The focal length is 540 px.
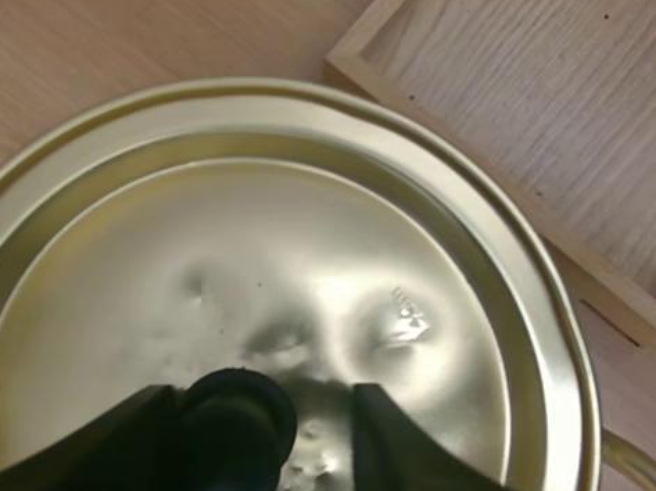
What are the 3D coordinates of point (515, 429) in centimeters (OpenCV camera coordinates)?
(4.6, 4.6, 13.1)

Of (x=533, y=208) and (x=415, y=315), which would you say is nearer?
(x=415, y=315)

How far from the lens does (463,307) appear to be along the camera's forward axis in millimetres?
134

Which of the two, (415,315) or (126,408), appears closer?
(126,408)

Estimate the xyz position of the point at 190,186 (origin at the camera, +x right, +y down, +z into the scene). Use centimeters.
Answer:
(-3.4, -1.5, 13.5)

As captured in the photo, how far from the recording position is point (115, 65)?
207 millimetres

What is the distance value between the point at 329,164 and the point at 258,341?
48 millimetres

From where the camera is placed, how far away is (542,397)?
13.0 cm

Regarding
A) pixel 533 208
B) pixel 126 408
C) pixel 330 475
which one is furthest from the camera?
pixel 533 208

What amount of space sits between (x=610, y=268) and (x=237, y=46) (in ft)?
0.52

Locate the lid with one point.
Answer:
(286,250)

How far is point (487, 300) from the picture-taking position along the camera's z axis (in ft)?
0.44

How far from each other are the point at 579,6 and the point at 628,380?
14.6 cm

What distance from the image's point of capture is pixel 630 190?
0.20 m

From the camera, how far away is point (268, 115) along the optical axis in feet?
0.44

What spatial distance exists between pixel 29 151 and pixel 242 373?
7.4 centimetres

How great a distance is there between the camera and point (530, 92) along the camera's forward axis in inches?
8.11

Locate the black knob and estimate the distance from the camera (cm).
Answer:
[232,422], 11.2 cm

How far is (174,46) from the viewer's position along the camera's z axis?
0.21m
